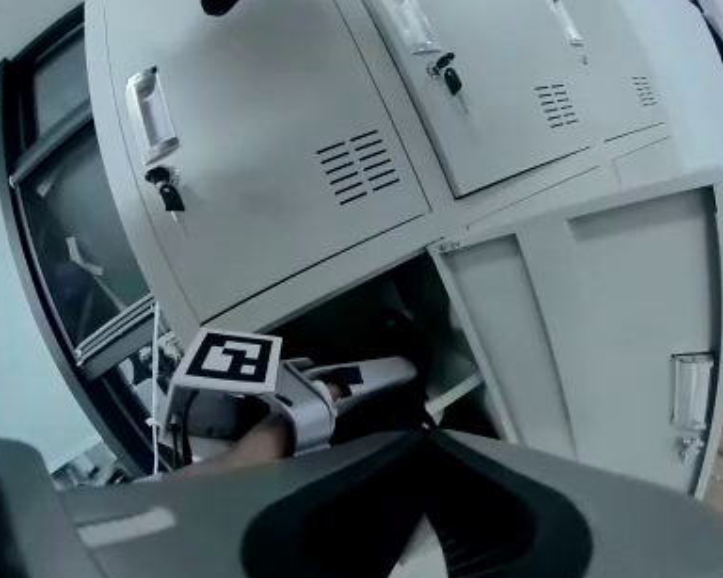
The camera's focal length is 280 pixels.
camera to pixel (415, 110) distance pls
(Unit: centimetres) roughly 27.0 centimetres
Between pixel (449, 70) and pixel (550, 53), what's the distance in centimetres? roughly 22.0 centimetres
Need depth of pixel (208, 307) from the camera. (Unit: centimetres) roughly 26.7 centimetres
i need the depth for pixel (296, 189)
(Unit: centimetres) roughly 26.7 centimetres
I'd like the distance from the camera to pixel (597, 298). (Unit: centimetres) roughly 18.2 centimetres
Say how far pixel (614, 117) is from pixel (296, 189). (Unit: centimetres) roughly 48.4 centimetres
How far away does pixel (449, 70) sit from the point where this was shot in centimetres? roughly 22.5 centimetres
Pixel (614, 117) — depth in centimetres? roughly 29.9 centimetres
